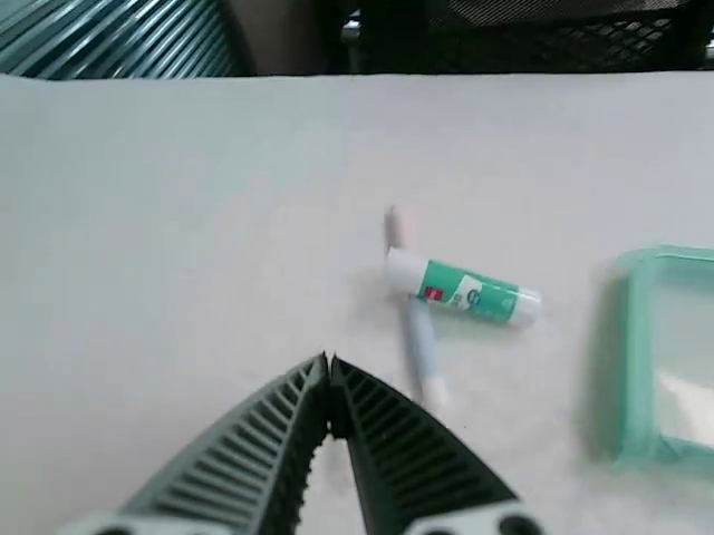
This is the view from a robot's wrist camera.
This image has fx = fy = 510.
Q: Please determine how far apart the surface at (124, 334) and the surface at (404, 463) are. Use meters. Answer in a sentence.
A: That's roughly 0.199 m.
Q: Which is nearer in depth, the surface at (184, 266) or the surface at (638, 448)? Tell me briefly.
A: The surface at (638, 448), by the look of it.
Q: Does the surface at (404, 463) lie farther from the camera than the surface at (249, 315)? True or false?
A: False.
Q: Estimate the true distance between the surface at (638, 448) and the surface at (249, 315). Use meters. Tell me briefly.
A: 0.178 m
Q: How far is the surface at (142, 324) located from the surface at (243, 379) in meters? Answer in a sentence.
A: It's about 0.063 m.
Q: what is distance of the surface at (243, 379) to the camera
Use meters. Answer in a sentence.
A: It's roughly 0.233 m from the lens.
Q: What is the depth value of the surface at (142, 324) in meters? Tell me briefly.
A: Maybe 0.254 m.
